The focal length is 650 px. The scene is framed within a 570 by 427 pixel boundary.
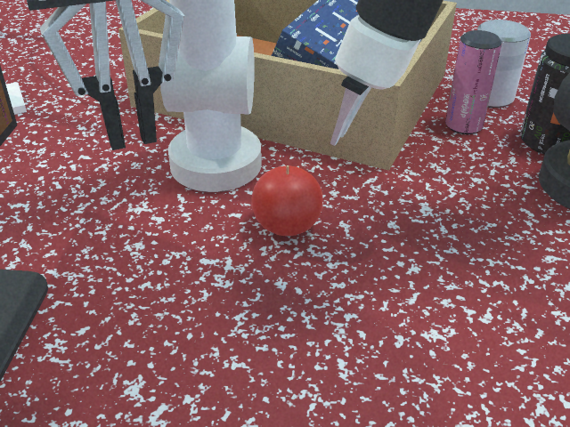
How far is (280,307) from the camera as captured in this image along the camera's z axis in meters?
0.65

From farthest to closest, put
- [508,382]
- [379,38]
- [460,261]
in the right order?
[460,261] > [508,382] > [379,38]

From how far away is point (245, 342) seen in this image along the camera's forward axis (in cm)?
61.6

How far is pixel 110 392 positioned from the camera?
1.871 ft

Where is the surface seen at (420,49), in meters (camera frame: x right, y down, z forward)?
(0.177, -0.214, 0.851)

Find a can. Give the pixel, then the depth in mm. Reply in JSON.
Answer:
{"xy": [473, 81], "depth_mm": 860}

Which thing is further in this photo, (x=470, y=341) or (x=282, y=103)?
(x=282, y=103)

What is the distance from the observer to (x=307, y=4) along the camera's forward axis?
1.07 metres

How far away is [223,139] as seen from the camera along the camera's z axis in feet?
2.57

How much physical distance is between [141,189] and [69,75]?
1.352 feet

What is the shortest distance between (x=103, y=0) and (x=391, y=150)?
50.3 centimetres

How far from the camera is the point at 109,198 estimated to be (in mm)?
792

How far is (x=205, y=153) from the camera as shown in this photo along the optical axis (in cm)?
79.4

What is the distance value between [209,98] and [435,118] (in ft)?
1.22

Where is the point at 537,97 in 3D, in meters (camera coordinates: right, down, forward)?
(0.327, -0.150, 0.843)

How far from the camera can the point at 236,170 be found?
78.9 centimetres

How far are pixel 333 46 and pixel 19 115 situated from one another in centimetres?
46.5
